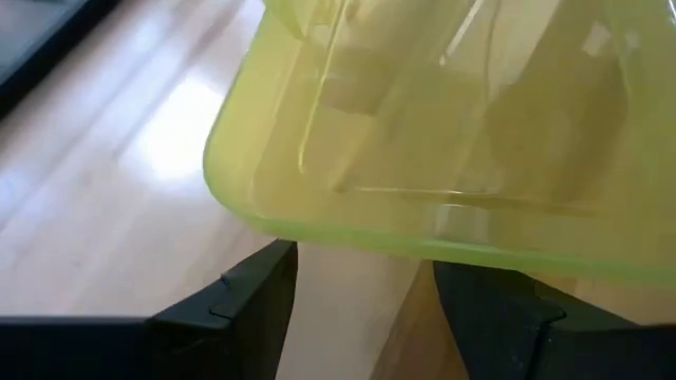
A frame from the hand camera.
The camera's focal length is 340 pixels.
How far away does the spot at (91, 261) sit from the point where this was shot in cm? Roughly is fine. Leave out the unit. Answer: 16
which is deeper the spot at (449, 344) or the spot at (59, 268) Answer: spot at (59, 268)
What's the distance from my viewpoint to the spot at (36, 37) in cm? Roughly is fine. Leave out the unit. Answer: 27
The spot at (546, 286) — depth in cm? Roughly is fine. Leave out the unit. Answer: 7
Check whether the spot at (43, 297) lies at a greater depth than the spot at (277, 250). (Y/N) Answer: Y
